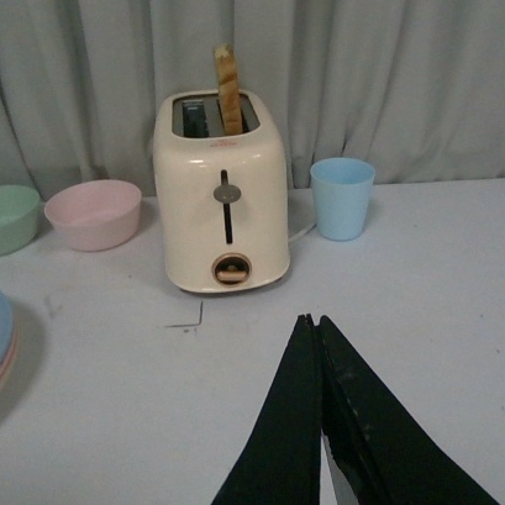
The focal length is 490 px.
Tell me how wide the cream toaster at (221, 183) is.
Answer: The cream toaster at (221, 183): about 12.8 centimetres.
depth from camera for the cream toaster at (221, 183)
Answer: 44.7 centimetres.
